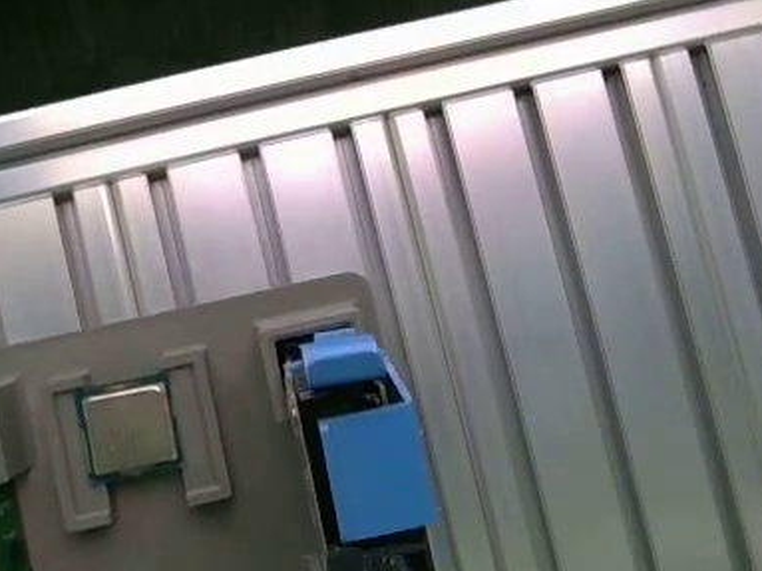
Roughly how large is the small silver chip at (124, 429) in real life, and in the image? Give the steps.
Physical span: about 3.4 cm
Opposite edges: (83, 437), (171, 421)
Span in pixels = sqrt((171 - 83)^2 + (437 - 421)^2) = 89 px
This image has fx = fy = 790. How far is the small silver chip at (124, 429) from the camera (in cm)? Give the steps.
Distance from the camera = focal length * physical span / span in pixels = 790 * 3.4 / 89 = 30.2 cm
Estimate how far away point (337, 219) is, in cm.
32.6
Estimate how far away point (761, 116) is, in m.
0.335
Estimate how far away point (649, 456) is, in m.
0.324
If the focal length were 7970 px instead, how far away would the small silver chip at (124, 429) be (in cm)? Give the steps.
Distance from the camera = focal length * physical span / span in pixels = 7970 * 3.4 / 89 = 304.5 cm
